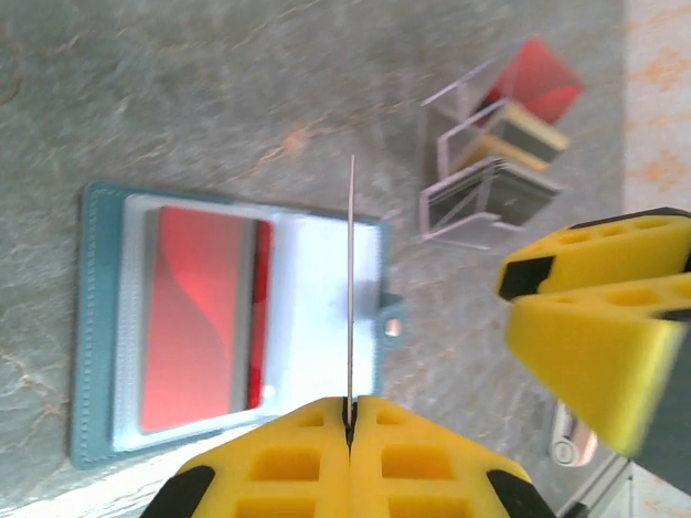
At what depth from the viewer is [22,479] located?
0.146 metres

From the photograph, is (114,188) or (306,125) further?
(306,125)

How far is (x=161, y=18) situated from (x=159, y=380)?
0.143m

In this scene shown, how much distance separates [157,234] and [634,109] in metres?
0.705

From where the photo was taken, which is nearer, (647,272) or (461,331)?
(647,272)

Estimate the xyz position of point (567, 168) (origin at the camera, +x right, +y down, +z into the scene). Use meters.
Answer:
(0.235, -0.096, 0.457)

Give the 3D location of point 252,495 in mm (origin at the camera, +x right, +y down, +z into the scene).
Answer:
(-12, 31, 57)

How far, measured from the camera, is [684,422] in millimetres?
92

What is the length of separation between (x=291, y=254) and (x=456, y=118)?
147mm

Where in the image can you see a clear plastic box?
[492, 159]

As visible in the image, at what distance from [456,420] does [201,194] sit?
0.823ft

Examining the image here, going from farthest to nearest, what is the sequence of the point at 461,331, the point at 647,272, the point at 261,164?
the point at 461,331
the point at 261,164
the point at 647,272

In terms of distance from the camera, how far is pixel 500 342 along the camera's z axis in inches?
14.51

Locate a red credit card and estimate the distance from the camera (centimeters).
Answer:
(200,319), 17.8 centimeters

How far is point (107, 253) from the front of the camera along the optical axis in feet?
0.516

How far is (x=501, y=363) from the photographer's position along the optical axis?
14.60 inches

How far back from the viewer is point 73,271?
0.154 m

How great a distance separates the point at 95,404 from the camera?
155 mm

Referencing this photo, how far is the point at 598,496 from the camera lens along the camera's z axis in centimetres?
55.9
